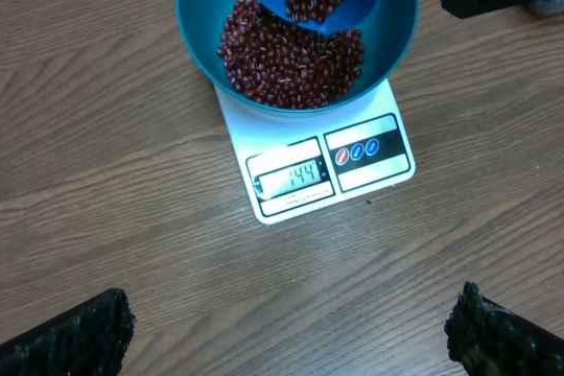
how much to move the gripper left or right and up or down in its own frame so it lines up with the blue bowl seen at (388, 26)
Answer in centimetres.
7.2 cm right; 7.1 cm up
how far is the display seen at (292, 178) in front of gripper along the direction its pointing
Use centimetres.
20.6 cm
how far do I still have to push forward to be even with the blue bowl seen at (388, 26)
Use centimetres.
22.9 cm
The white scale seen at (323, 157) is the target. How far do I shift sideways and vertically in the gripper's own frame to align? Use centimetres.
2.3 cm right; 3.5 cm down
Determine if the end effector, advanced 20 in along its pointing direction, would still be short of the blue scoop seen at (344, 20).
No
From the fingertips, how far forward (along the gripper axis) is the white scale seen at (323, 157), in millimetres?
215 mm
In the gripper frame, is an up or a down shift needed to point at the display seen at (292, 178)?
Down
